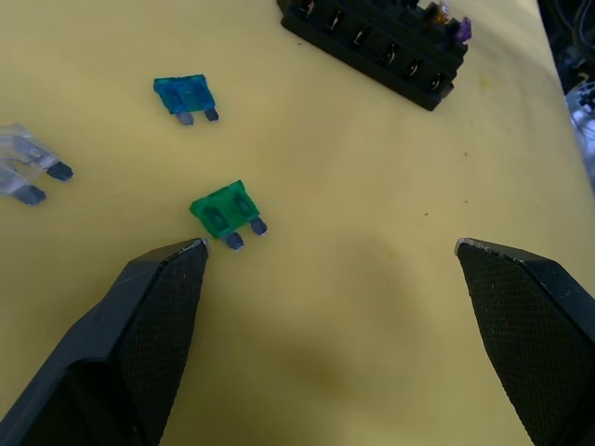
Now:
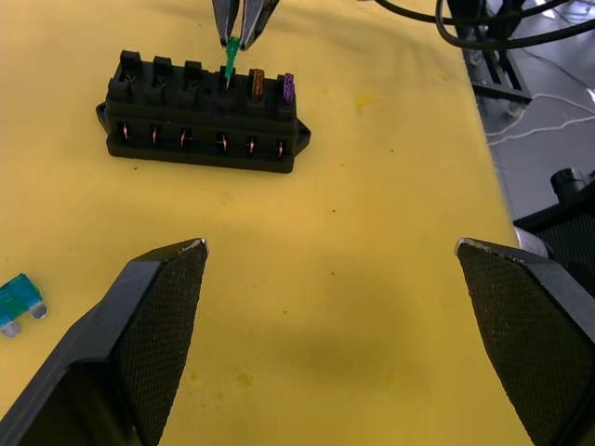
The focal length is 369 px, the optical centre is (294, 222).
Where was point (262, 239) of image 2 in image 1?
[400, 145]
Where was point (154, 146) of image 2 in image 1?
[329, 32]
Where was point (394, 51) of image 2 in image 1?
[511, 58]
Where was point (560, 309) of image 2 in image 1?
on the gripper
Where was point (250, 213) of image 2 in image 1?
[391, 122]
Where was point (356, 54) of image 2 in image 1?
[481, 46]
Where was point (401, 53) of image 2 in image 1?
[516, 62]
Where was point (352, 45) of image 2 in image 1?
[478, 38]
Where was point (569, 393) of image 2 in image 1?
on the gripper
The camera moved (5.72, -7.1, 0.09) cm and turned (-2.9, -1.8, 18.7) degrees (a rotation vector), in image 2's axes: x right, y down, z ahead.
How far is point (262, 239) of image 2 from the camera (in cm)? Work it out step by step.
In image 1: (400, 145)
Lens distortion: small
Corrected for the turn = (400, 145) rotated by (2.9, 1.8, -18.7) degrees = (380, 92)
Parallax in y = 92 - 239 = -147 px
Pixels from centre = 92 - 222 = -130 px
Depth = (focal length × move down - pixels from centre × move ahead) / parallax = (369 × (-7.1) - (-130) × 0.09) / (-147) = (-2619.9 - (-11.7)) / (-147) = -2608.2 / (-147) = 17.7 cm
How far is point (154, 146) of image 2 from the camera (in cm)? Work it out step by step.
In image 1: (329, 32)
Lens distortion: small
Corrected for the turn = (329, 32) rotated by (2.9, 1.8, -18.7) degrees = (274, 5)
Parallax in y = 5 - 146 = -141 px
Pixels from centre = 5 - 222 = -217 px
Depth = (focal length × move down - pixels from centre × move ahead) / parallax = (369 × (-7.1) - (-217) × 0.09) / (-141) = (-2619.9 - (-19.53)) / (-141) = -2600.37 / (-141) = 18.4 cm
